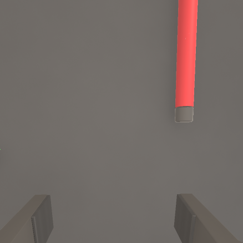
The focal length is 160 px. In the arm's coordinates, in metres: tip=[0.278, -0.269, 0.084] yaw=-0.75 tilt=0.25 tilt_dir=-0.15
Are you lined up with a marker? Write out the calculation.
Marker: at (185, 54)
Spot straight below the gripper: (105, 191)
Offset right in the picture ≈ 0.062 m
Offset up in the picture ≈ 0.108 m
Picture right, in the arm's axes = (cos(yaw), sin(yaw)) = (cos(-0.75), sin(-0.75)) = (0.732, -0.682)
Picture up, in the arm's axes = (-sin(yaw), cos(yaw)) = (0.682, 0.732)
Move = offset right * picture right + offset up * picture up = 0.062 * (0.732, -0.682) + 0.108 * (0.682, 0.732) = (0.119, 0.037) m
New position = tip + move = (0.278, -0.269) + (0.119, 0.037) = (0.397, -0.232) m
Distance to move = sqrt(0.119^2 + 0.037^2) = 0.125 m
Lined up (within 0.02 m)? 0.125 >= 0.02, so no
